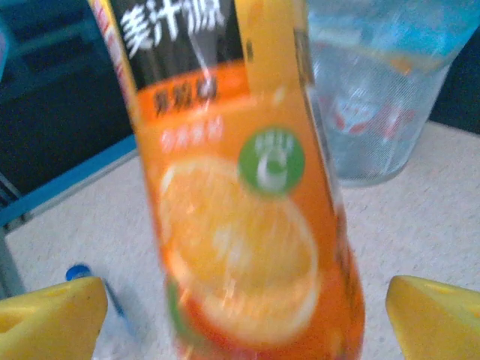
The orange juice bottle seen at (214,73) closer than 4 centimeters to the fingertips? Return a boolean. False
